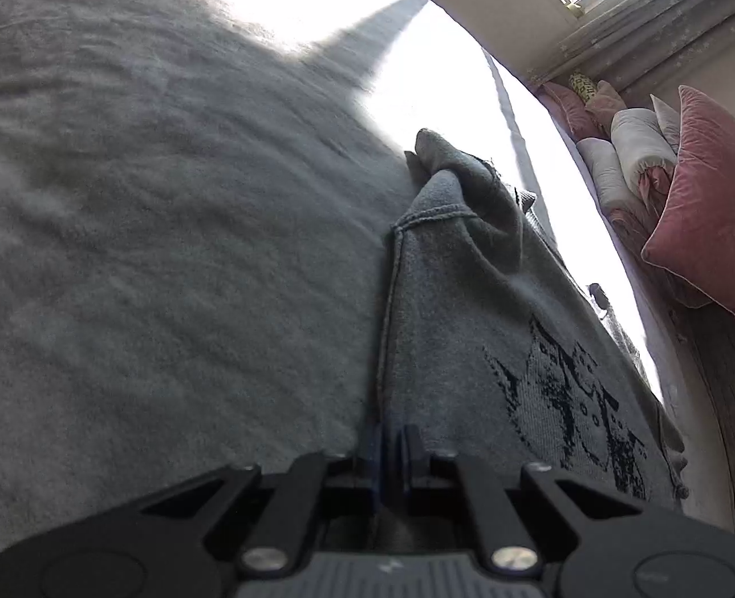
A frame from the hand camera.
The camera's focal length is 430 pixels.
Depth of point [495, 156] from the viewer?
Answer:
It's 19.0 in away.
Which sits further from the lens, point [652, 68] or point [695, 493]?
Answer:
Point [652, 68] is the more distant one.
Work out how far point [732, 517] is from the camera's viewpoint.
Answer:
It's roughly 23.2 in from the lens.
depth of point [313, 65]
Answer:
11.4 in or so.
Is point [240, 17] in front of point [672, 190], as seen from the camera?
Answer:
Yes
